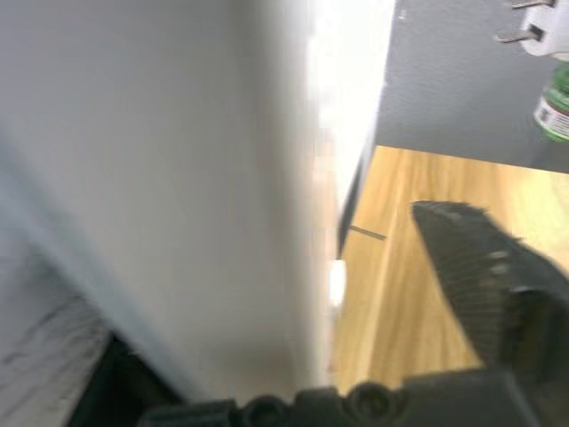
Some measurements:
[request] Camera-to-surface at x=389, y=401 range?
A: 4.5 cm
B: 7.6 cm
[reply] A
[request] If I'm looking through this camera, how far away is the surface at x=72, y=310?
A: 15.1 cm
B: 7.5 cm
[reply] B
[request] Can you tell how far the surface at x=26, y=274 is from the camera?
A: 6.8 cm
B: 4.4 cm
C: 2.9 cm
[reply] A
